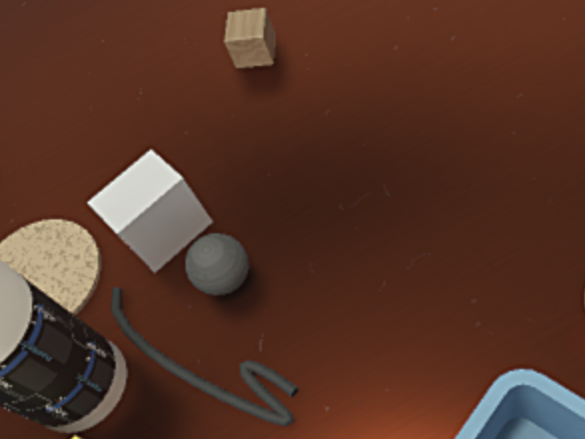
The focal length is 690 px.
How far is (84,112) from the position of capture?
0.588m

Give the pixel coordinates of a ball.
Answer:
(216, 264)

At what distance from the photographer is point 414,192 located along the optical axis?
469mm

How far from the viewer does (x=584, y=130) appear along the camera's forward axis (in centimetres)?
46.0

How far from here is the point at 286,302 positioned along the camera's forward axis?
0.450 metres

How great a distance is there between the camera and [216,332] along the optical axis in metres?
0.451

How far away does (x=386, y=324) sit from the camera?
1.389 feet

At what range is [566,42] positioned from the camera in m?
0.504

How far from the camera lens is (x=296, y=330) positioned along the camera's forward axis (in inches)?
17.21
